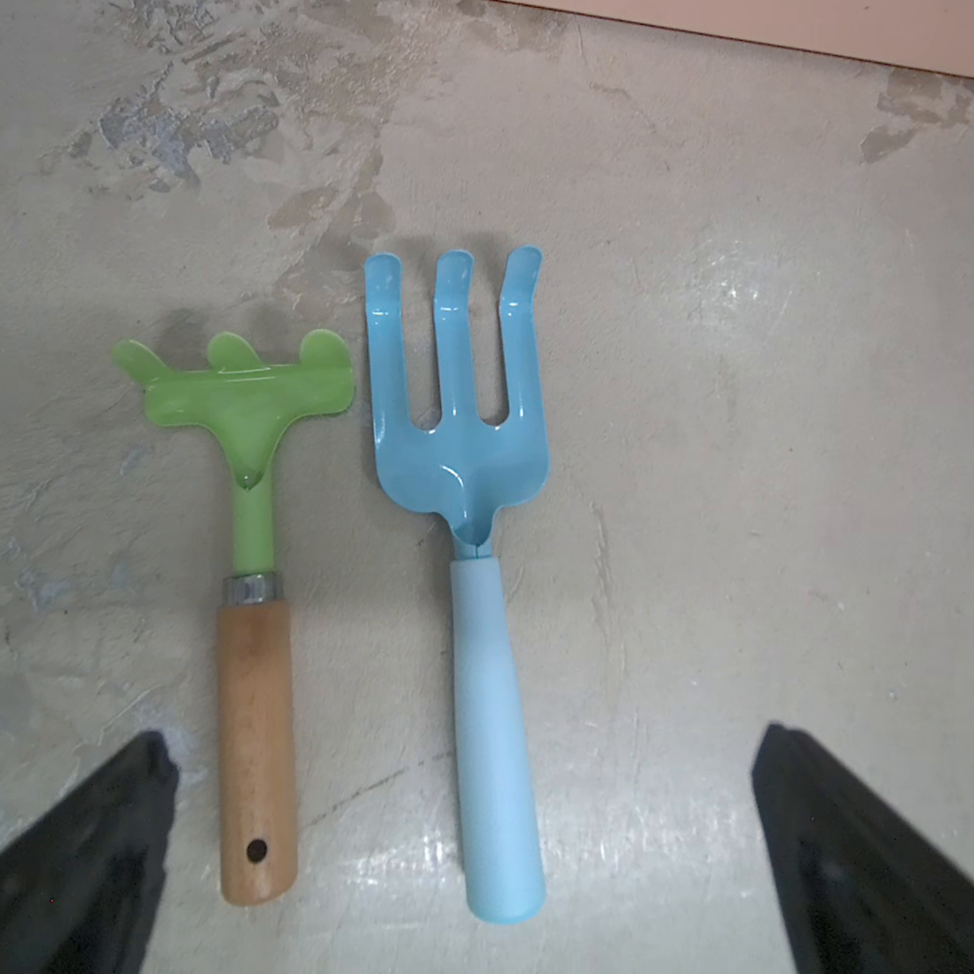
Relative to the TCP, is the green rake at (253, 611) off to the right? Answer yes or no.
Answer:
no
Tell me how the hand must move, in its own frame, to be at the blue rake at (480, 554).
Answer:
You'd move 0.2 centimeters right, 4.0 centimeters down and 10.0 centimeters forward.
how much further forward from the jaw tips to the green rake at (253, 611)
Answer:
7.9 centimeters in the pointing direction.
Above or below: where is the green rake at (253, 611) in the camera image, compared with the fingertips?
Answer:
In the camera image, the green rake at (253, 611) is above the fingertips.
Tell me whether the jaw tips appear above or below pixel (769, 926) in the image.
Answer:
In the image, the jaw tips are above pixel (769, 926).
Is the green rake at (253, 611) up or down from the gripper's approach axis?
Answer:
It's down in the gripper's frame.
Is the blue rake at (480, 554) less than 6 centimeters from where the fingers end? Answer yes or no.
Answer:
no
